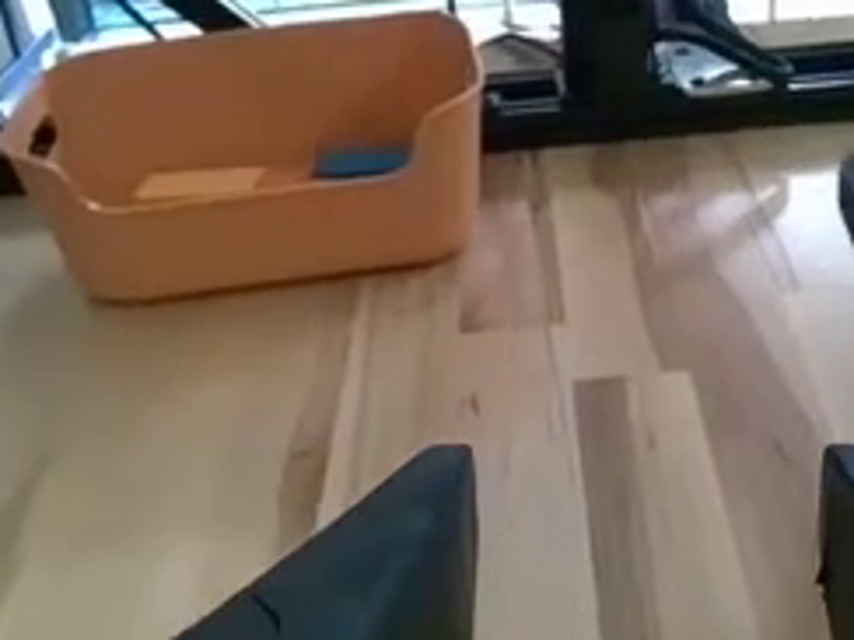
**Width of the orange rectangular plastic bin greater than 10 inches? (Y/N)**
N

